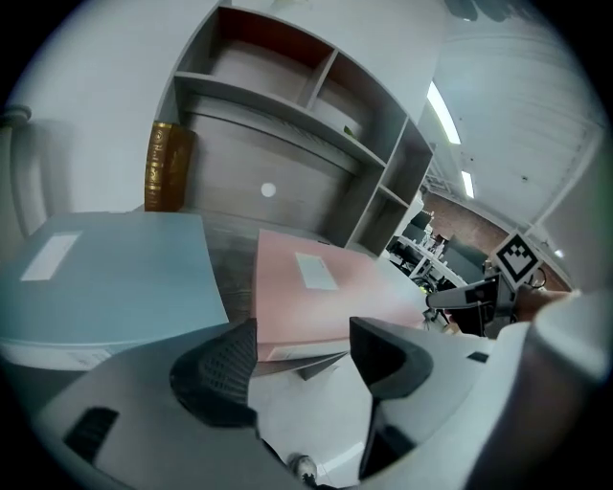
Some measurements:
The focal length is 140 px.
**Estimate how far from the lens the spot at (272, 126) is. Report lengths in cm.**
32.9 cm.

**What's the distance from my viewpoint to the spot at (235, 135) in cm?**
31.5 cm.

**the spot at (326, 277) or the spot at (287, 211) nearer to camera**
The spot at (326, 277).

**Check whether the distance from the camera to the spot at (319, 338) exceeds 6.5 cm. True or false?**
True.

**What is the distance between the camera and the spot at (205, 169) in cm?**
33.2 cm.

